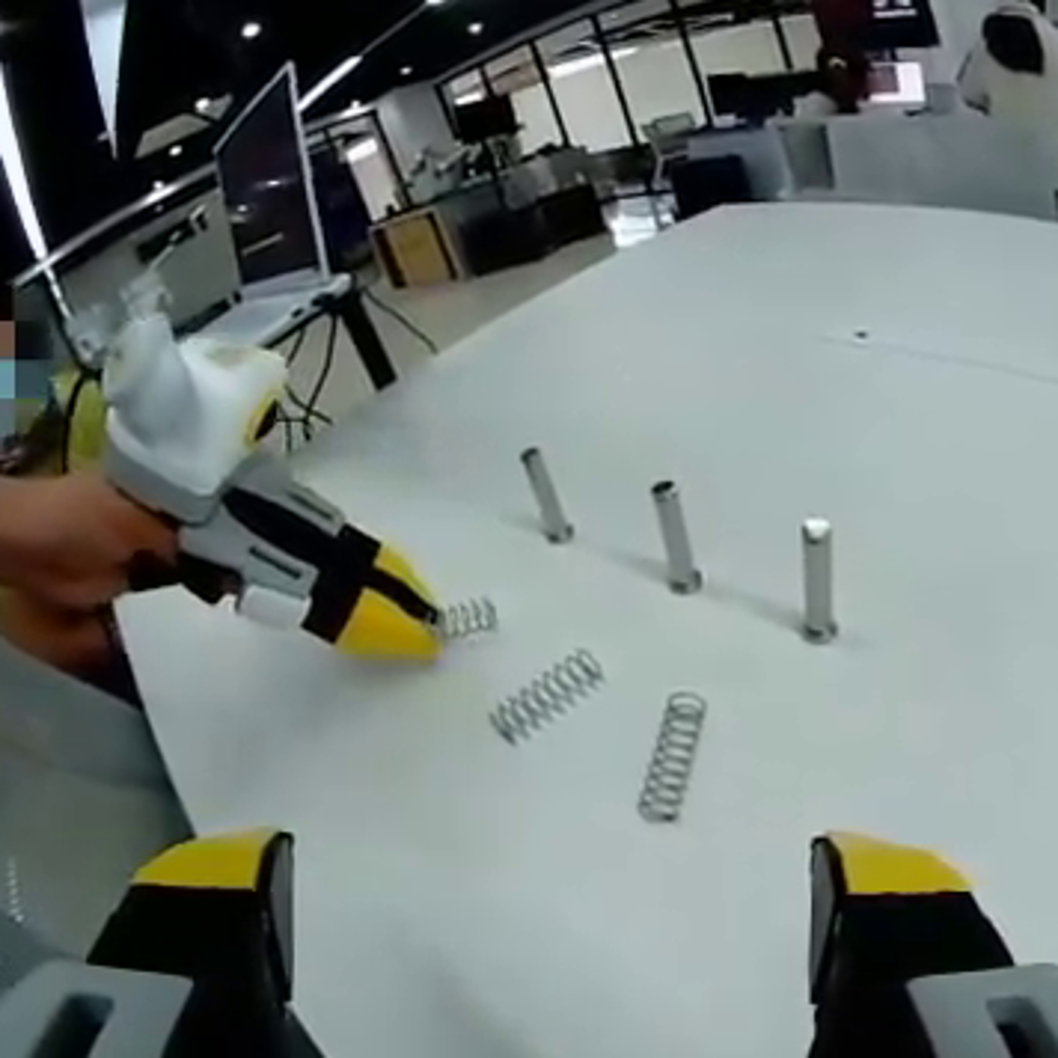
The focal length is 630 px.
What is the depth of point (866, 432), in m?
0.357
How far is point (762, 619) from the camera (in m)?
0.276
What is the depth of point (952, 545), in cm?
26.6
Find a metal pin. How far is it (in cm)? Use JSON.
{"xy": [682, 575], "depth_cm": 30.1}
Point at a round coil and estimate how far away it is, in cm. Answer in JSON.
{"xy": [476, 616], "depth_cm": 34.1}
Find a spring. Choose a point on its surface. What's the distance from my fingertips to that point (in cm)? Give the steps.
Where the fingertips would meet: pixel (559, 860), depth: about 12.5 cm
Spring: pixel (578, 676), depth: about 28.6 cm
Forward = object depth - fingertip depth = 28.6 - 12.5 = 16.1 cm
Right of the fingertips: about 1.3 cm
Down from the fingertips: about -1.4 cm
Distance = sqrt(forward^2 + right^2 + down^2) = sqrt(16.1^2 + 1.3^2 + (-1.4)^2) = 16.2 cm
